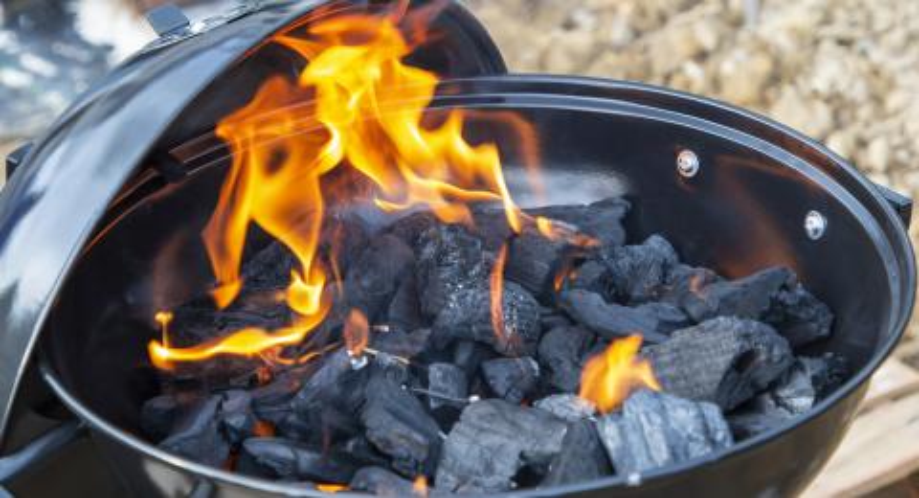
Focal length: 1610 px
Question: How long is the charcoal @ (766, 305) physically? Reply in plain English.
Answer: Roughly 8.0 cm.

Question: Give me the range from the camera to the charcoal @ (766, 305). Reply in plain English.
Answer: The camera is 87.3 cm from the charcoal @ (766, 305).

